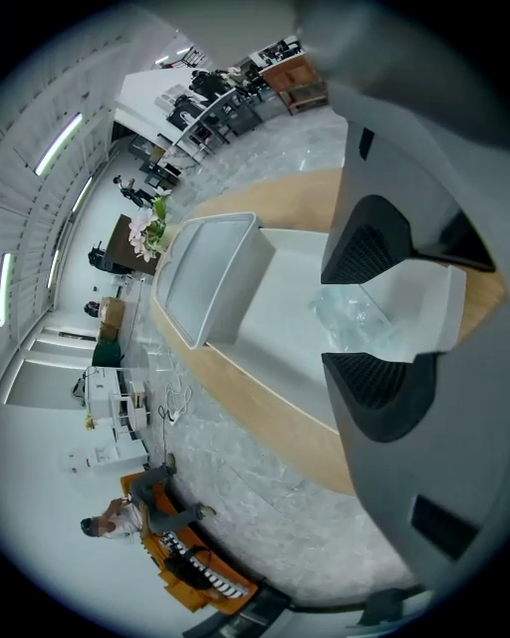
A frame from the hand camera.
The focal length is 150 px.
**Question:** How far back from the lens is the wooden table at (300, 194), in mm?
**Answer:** Looking through the camera, the wooden table at (300, 194) is about 240 mm away.

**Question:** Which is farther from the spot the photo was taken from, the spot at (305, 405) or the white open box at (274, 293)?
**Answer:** Out of the spot at (305, 405) and the white open box at (274, 293), the one further from the camera is the white open box at (274, 293).

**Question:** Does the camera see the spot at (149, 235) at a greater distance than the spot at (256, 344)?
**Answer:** yes

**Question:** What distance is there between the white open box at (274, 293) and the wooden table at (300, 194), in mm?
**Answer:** The 3D distance between the white open box at (274, 293) and the wooden table at (300, 194) comes to 218 mm.

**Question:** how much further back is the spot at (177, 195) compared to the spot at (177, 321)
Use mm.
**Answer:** Relative to the spot at (177, 321), the spot at (177, 195) is further back by 2405 mm.

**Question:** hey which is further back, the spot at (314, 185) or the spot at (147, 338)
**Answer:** Of the spot at (314, 185) and the spot at (147, 338), the more distant from the viewpoint is the spot at (147, 338).

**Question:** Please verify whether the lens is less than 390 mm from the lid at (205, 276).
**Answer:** yes

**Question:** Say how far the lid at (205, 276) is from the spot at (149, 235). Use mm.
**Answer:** The actual distance between the lid at (205, 276) and the spot at (149, 235) is close to 406 mm.

